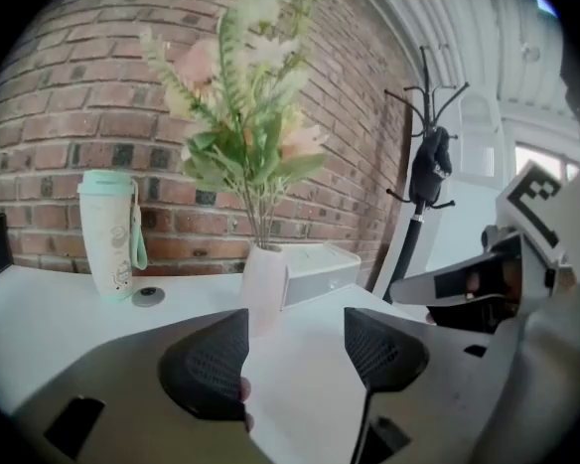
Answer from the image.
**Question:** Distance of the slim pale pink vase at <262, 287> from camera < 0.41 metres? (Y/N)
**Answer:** Y

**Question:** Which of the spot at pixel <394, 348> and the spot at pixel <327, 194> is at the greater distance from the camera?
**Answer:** the spot at pixel <327, 194>

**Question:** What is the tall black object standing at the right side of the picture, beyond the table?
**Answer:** It is a black coat stand with curved hooks.

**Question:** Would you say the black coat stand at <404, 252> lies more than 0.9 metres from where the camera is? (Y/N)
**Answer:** N

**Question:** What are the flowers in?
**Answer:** The flowers are in a pale pink vase on the white table.

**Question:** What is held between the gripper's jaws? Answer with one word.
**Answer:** Nothing

